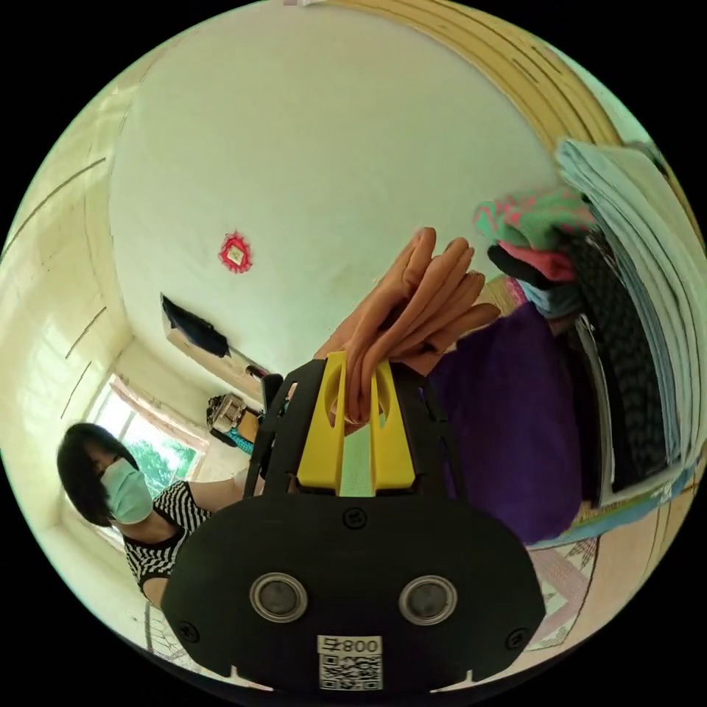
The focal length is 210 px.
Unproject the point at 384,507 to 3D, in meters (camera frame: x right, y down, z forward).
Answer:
(0.007, 0.040, 0.047)

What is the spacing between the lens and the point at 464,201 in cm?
56.3

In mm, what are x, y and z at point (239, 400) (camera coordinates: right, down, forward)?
(-1680, 611, 2663)

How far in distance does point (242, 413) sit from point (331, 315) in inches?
94.56

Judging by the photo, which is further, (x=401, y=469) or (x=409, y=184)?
(x=409, y=184)

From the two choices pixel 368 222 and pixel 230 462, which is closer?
pixel 368 222

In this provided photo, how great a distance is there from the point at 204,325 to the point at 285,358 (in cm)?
79.5

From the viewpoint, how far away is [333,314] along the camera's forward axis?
3.793 ft

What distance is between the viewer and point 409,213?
2.174ft

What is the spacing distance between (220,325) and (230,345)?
0.257m

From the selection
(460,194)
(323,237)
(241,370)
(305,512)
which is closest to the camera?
(305,512)

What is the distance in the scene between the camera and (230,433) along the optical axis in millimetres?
2572

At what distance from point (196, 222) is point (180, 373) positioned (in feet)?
9.695

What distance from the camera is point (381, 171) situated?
556 mm

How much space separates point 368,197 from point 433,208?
247 millimetres

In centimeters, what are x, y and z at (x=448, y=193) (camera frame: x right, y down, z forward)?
(33.3, -59.0, 55.8)

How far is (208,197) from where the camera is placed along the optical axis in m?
0.667

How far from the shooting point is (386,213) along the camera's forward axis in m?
0.681

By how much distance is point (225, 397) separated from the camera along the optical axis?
2.592 m

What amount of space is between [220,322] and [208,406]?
2.225 metres

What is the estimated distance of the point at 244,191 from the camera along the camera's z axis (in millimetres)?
656

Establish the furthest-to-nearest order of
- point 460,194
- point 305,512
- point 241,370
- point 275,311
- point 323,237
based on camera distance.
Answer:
point 241,370, point 275,311, point 323,237, point 460,194, point 305,512

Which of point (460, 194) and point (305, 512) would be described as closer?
point (305, 512)
